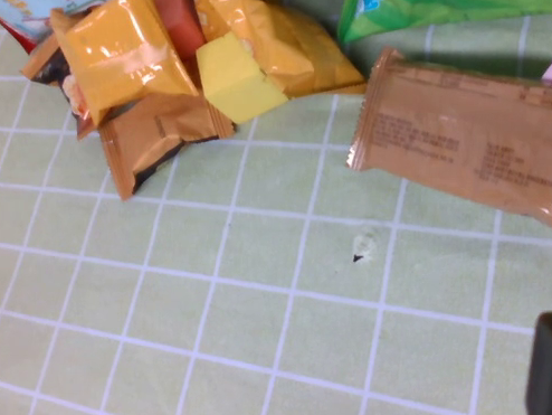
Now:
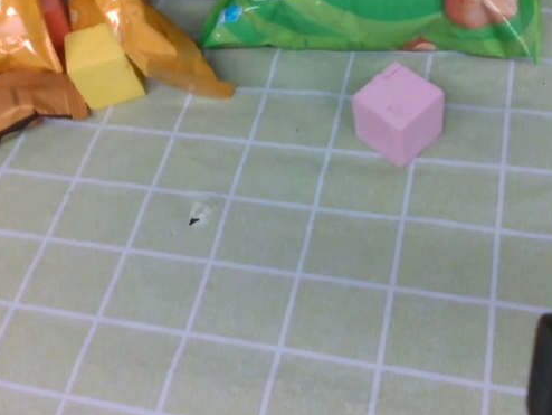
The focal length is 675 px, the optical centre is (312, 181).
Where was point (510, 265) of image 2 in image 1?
out of view
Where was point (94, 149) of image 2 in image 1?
[245, 171]
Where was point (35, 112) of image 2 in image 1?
[182, 140]
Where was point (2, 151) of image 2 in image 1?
[159, 180]
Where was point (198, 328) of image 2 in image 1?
[377, 387]
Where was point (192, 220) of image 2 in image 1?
[356, 257]
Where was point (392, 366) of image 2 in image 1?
out of view
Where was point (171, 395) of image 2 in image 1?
out of view
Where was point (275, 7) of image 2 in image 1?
out of view
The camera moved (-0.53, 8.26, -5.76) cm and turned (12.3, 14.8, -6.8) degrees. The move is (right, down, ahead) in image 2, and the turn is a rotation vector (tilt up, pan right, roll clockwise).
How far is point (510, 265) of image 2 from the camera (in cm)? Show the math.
In image 1: out of view, so can't triangulate
Depth by eye: about 33.2 cm
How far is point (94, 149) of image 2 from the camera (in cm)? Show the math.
In image 1: (245, 171)
Lens distortion: small
Corrected for the turn = (245, 171) rotated by (-12.3, -14.8, 6.8) degrees = (49, 303)
Parallax in y = 303 - 149 = 154 px
Pixels from centre = 303 - 181 = 122 px
Depth = (focal length * move down - pixels from centre * move ahead) / parallax = (675 * 8.26 - 122 * (-5.76)) / 154 = (5575.5 - (-702.72)) / 154 = 6278.22 / 154 = 40.8 cm
